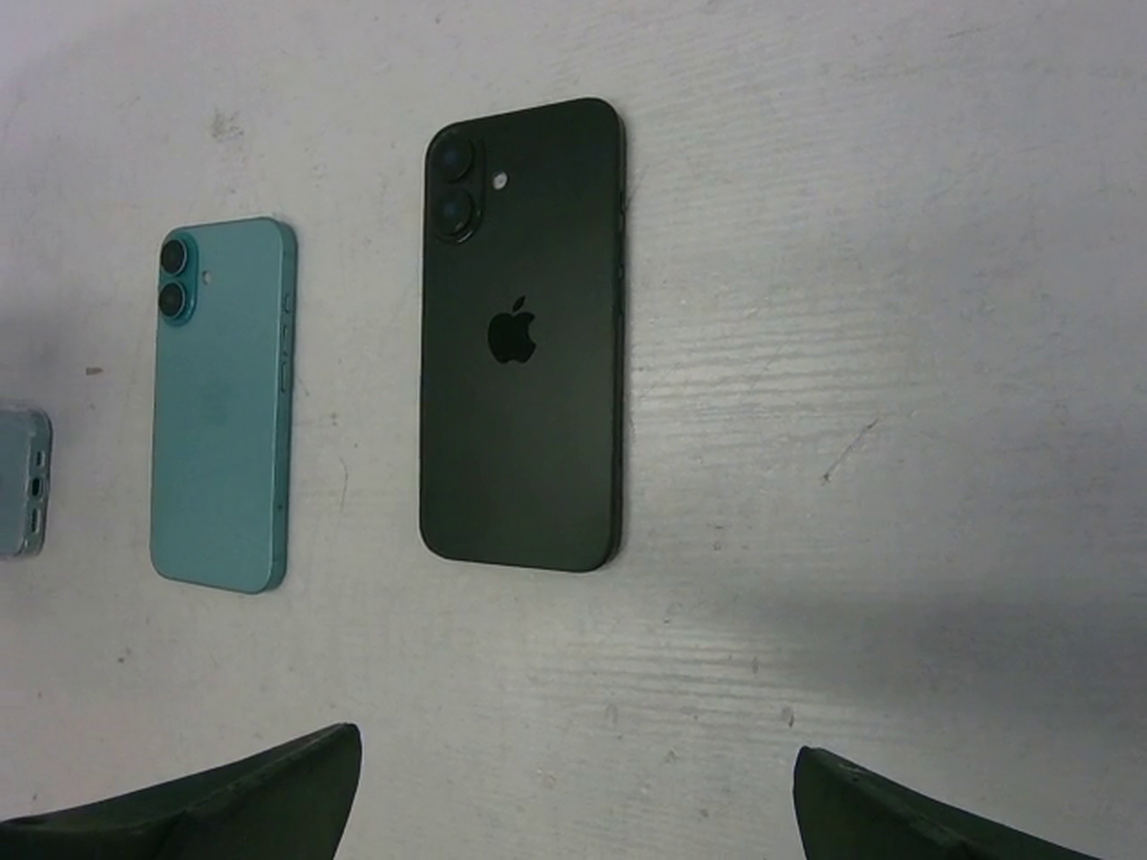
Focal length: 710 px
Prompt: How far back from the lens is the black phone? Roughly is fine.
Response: ~20 centimeters

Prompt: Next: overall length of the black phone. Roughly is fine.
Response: ~13 centimeters

